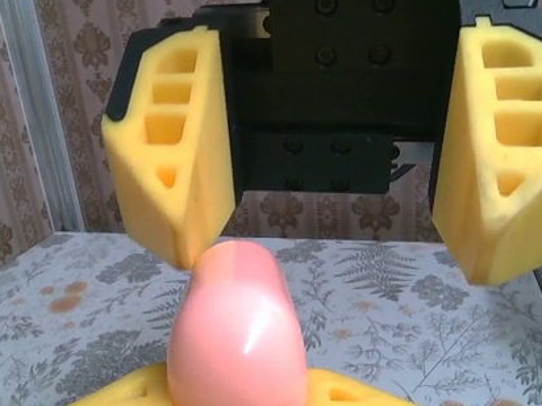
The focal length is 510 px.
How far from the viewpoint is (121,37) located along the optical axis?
76.7cm

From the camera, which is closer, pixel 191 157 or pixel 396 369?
pixel 191 157

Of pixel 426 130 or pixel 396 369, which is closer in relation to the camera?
pixel 426 130

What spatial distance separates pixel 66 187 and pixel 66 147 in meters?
0.069

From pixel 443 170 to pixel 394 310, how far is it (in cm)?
43.3

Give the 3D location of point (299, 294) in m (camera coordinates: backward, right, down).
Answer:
(-0.590, 0.031, 0.105)

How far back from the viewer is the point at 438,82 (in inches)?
6.18

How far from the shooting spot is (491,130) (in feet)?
0.355

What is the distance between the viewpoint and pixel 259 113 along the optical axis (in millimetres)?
171

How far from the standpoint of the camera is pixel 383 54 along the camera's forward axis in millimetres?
154

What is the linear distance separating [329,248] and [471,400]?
30.7 cm

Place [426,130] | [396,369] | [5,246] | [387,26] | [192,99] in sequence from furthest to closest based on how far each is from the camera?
[5,246]
[396,369]
[426,130]
[387,26]
[192,99]

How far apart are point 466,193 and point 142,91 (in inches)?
3.08

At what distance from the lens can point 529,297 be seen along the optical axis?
1.794 ft

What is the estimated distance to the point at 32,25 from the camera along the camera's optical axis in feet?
2.587

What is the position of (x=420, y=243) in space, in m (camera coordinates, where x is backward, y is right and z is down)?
(-0.688, 0.194, 0.054)

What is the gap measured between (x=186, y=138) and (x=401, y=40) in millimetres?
74

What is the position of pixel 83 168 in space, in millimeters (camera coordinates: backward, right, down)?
(-881, -331, -60)

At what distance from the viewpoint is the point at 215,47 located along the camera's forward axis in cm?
13.4

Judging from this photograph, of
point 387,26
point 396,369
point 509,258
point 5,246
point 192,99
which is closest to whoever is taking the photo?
point 509,258

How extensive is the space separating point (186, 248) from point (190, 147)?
0.075 feet

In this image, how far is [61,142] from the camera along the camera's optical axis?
2.798 feet

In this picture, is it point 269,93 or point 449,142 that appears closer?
point 449,142
